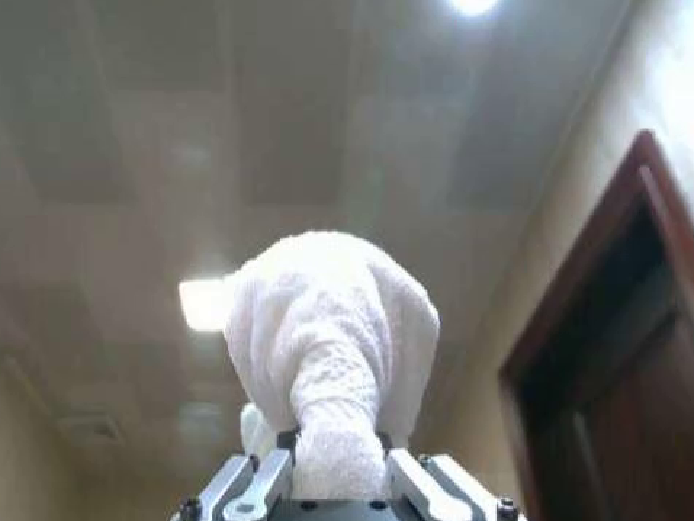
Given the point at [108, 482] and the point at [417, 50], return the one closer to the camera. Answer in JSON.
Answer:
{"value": "point at [417, 50]"}
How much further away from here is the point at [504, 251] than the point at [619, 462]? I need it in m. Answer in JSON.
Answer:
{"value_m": 0.34}
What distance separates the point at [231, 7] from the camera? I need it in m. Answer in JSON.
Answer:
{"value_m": 0.97}
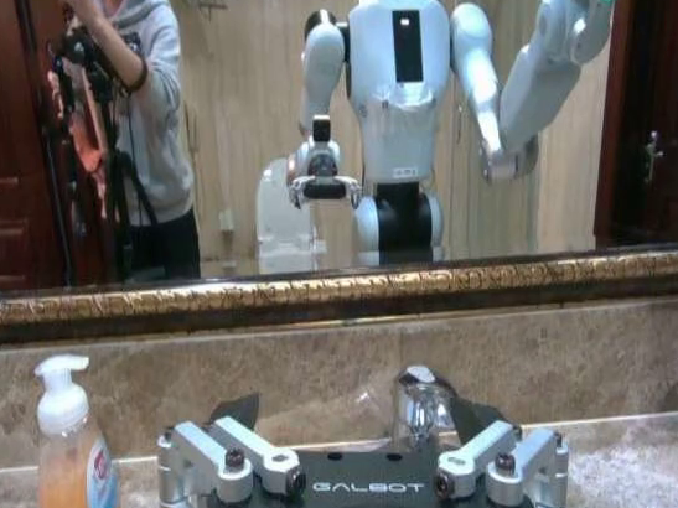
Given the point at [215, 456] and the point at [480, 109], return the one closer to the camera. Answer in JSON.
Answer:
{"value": "point at [215, 456]"}
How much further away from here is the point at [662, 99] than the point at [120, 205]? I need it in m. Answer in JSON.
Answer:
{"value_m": 0.31}
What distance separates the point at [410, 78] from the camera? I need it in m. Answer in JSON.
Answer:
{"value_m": 0.70}
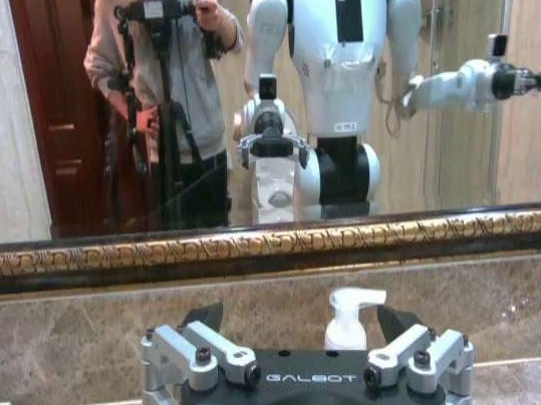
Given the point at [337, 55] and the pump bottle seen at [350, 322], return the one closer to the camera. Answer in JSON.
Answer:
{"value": "pump bottle seen at [350, 322]"}
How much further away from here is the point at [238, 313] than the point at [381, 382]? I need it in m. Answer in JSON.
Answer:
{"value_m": 0.19}
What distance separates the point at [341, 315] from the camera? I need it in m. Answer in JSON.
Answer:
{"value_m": 0.22}
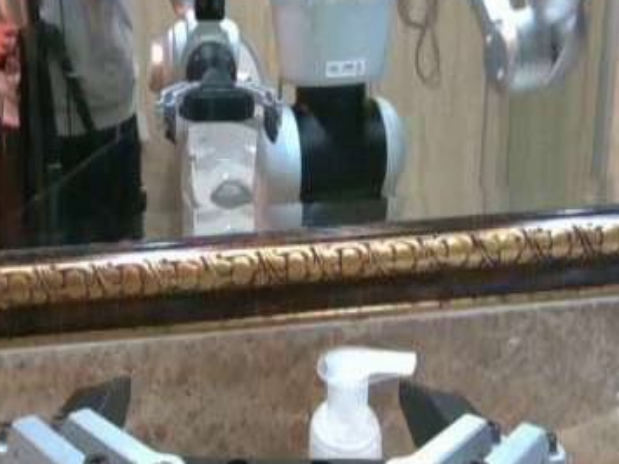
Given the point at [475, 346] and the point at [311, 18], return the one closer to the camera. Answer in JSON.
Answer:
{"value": "point at [475, 346]"}
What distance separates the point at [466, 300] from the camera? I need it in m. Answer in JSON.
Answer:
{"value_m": 0.30}
